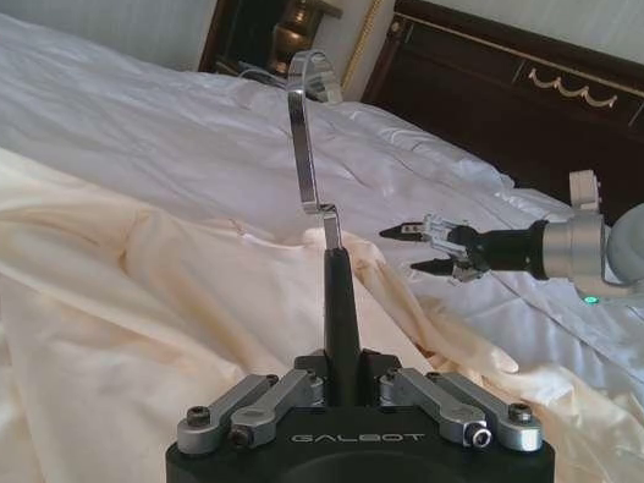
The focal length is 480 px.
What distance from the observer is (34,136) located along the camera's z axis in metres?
0.643

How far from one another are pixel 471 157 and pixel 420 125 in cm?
40.9

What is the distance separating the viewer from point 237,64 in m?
2.538

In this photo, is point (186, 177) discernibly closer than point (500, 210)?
Yes

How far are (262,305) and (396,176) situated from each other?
766 millimetres

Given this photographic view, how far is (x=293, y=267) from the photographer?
1.931 ft

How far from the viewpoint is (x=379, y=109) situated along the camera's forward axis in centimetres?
228.0

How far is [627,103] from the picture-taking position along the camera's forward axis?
1706 millimetres

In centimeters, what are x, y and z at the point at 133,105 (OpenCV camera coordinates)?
(-40.0, -28.8, 102.4)

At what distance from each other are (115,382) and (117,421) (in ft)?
0.103

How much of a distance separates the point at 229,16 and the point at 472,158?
249.2cm

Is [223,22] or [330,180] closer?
[330,180]

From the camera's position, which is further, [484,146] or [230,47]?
[230,47]

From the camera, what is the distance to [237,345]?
16.22 inches

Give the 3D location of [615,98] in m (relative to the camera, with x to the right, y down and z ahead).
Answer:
(1.050, -0.511, 1.733)

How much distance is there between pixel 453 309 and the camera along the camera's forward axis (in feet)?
2.319

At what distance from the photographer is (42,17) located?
2987 millimetres

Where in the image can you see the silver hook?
(306,138)
